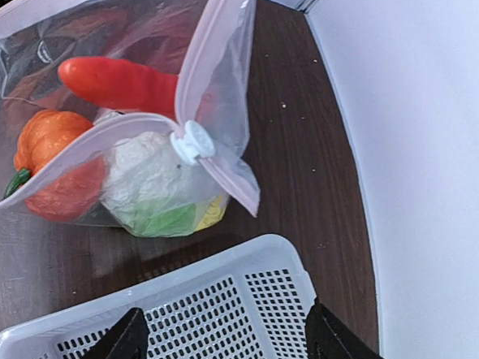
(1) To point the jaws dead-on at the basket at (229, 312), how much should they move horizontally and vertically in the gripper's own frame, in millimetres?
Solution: Right by 6 mm; down by 227 mm.
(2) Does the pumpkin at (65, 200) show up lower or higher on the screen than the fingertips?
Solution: Higher.
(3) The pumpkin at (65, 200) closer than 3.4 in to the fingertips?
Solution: No.
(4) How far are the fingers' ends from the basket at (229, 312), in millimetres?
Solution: 290 mm.
